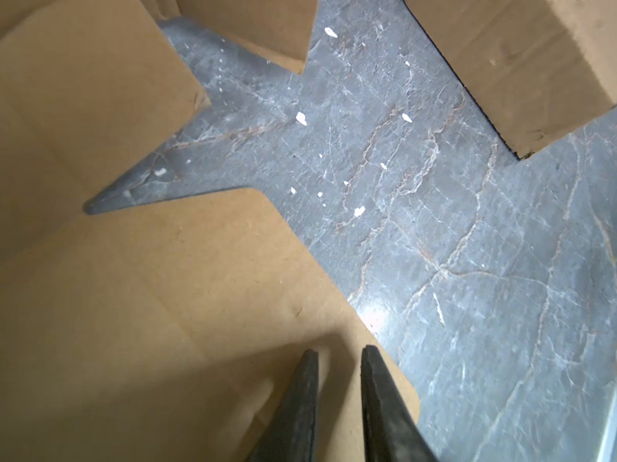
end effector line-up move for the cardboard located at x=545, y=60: 0.103 meters right / 0.096 meters up.
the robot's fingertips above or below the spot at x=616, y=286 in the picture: Below.
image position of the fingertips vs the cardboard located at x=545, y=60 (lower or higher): Lower.
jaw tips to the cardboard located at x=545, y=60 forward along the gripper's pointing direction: 0.084 meters.
